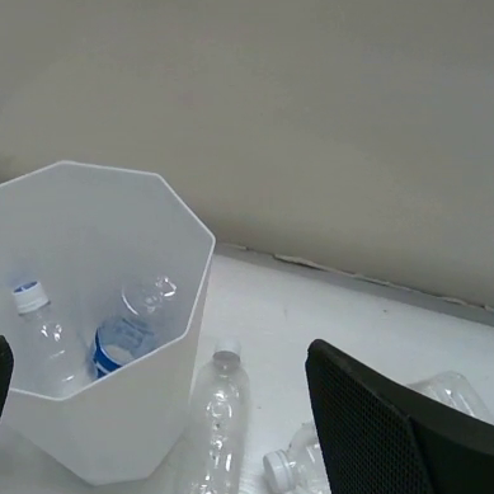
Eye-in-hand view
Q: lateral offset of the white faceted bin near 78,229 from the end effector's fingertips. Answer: Just about 8.7cm to the left.
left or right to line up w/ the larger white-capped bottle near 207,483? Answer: It's right for the larger white-capped bottle near 207,483.
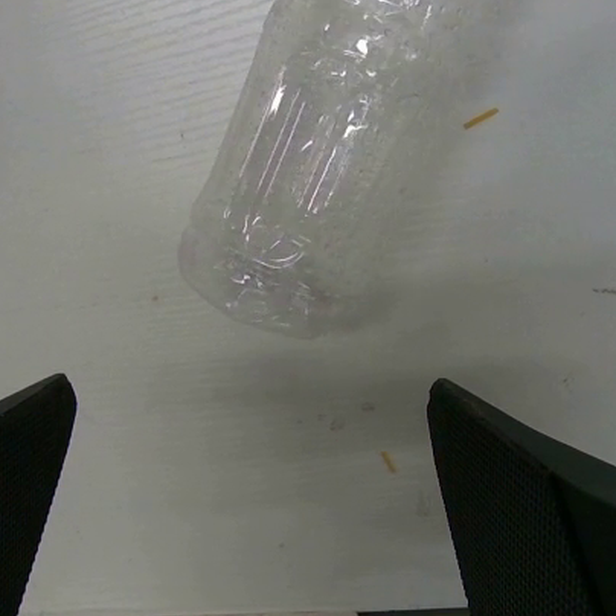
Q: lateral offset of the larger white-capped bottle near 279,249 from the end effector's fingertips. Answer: Just about 0.8cm to the right.
